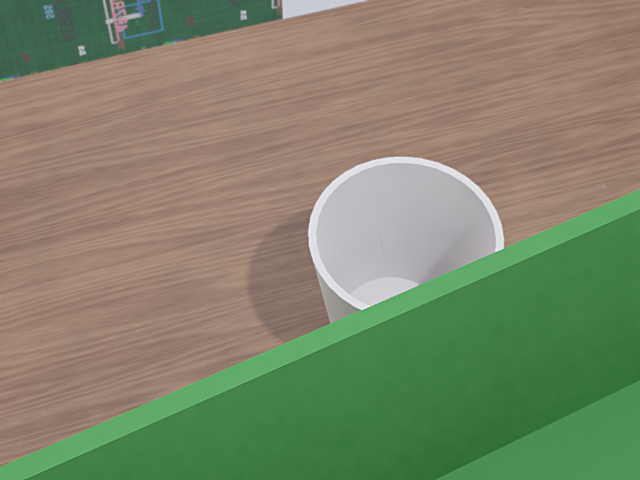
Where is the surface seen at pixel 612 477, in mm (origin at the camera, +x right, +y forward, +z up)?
(122, 471, -99)

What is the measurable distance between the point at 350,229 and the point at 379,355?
15.2 cm

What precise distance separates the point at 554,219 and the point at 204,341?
0.584ft

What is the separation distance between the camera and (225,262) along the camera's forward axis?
20.80 inches

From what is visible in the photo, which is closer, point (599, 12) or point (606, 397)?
point (606, 397)

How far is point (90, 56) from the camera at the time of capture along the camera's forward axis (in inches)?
56.77

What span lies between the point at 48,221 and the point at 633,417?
28.3 cm

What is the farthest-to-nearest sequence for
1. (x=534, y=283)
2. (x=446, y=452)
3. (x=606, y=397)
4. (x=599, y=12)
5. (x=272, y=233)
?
(x=599, y=12)
(x=272, y=233)
(x=606, y=397)
(x=446, y=452)
(x=534, y=283)

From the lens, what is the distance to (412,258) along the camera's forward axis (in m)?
0.509

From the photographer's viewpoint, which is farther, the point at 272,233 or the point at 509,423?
the point at 272,233

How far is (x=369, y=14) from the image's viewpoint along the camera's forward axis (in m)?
0.615

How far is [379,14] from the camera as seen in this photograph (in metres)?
0.615

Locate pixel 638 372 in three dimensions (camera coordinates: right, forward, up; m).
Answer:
(0.137, 0.485, -0.057)

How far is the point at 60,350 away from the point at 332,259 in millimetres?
129

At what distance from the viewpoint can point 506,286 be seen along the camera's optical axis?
0.341 m

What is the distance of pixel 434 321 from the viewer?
33.7cm

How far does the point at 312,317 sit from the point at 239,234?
5.7 cm

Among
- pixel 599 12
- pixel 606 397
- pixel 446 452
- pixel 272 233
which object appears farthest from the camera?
pixel 599 12

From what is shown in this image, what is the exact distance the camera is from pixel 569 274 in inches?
14.07

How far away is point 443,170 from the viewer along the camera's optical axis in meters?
0.464

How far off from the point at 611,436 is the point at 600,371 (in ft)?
0.132

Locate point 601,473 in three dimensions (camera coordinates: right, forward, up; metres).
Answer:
(0.118, 0.472, -0.098)

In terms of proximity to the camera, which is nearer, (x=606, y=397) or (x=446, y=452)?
(x=446, y=452)
